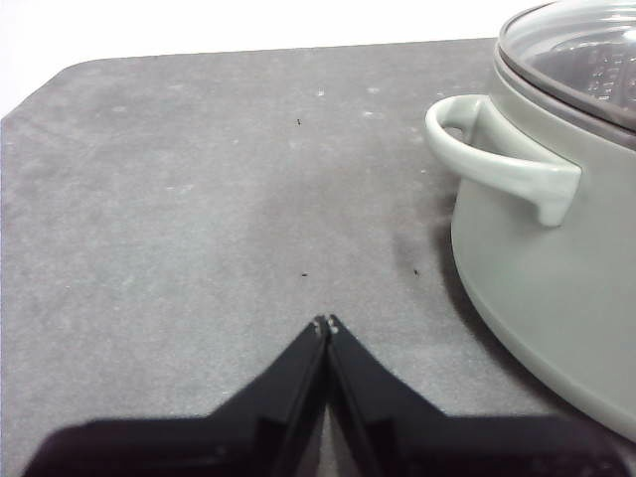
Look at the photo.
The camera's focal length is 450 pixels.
Report the horizontal and vertical correction that brings the gripper in line with the lid at (572, 49).
Answer: 143 mm right, then 83 mm up
How far does the TCP still need to travel forward to reach the level of the lid at (572, 49)?
Answer: 170 mm
